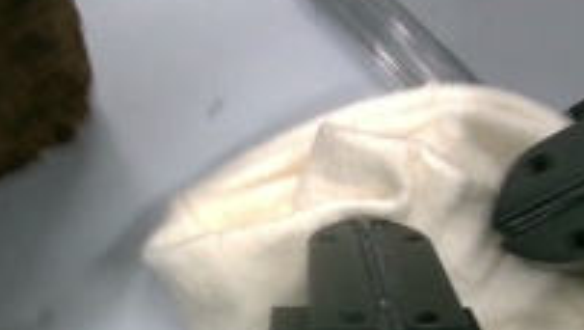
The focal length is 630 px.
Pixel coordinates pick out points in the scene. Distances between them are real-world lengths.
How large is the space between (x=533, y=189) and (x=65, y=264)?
0.266 feet

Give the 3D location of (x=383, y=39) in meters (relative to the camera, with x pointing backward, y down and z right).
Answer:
(-0.144, -0.028, 0.021)

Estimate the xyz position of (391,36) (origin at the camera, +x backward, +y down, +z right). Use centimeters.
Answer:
(-14.5, -2.9, 2.3)

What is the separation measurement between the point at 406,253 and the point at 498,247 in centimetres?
1.6

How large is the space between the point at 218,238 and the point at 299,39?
0.067 meters

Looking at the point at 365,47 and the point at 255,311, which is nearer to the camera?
the point at 255,311

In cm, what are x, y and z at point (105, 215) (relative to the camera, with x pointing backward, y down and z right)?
(-11.9, 1.0, -3.5)

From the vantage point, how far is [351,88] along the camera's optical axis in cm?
14.1

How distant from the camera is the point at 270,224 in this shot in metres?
0.092

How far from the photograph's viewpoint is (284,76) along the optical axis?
5.48 inches

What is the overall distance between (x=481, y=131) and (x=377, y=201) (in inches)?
0.76

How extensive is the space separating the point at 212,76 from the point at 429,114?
5.4 centimetres

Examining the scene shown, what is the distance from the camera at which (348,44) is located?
0.477ft

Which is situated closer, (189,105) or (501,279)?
(501,279)

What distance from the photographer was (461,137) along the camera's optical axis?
97mm

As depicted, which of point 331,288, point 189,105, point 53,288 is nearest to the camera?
point 331,288

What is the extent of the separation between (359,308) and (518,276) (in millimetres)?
31

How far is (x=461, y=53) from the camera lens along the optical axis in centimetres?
14.8

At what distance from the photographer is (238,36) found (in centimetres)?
14.2

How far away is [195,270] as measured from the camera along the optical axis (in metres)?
0.091

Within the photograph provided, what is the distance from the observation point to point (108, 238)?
0.117 meters

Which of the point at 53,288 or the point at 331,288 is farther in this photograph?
the point at 53,288

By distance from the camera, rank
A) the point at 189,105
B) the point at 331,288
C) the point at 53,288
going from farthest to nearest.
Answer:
the point at 189,105 > the point at 53,288 > the point at 331,288
